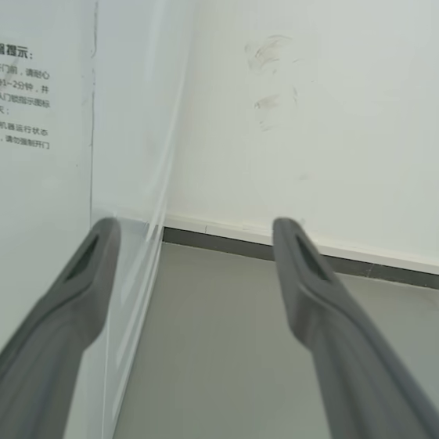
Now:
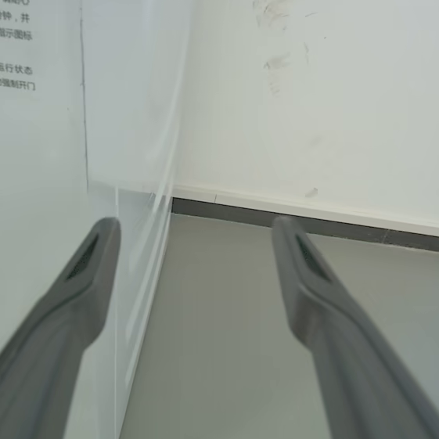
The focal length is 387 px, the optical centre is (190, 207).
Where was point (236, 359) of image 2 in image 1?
[223, 390]
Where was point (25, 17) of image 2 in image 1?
[45, 89]
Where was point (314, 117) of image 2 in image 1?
[302, 154]
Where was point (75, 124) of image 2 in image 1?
[83, 177]
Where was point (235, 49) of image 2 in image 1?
[227, 89]
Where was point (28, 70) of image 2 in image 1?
[44, 132]
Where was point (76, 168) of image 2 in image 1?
[81, 215]
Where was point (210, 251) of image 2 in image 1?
[200, 281]
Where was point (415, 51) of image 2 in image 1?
[397, 96]
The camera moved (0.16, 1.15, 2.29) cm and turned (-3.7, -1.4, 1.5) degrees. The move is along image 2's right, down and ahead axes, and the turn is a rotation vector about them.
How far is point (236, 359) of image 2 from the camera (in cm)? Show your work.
Match in image 1: (223, 390)
Lens distortion: small
Corrected for the turn = (223, 390) rotated by (3.7, 1.4, -1.5) degrees = (236, 360)
Disparity in y = 360 - 359 = 1 px, too small to triangulate
Depth ~ 62.3 cm
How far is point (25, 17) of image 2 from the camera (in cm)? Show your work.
Match in image 1: (45, 89)
Lens distortion: small
Corrected for the turn = (45, 89) rotated by (3.7, 1.4, -1.5) degrees = (49, 66)
Disparity in y = 66 - 17 = 49 px
Pixels from centre = 66 - 207 = -141 px
Depth = (focal length * move down - pixels from centre * move ahead) / disparity = (387 * 1.15 - (-141) * 2.29) / 49 = (445.05 - (-322.89)) / 49 = 767.94 / 49 = 15.7 cm
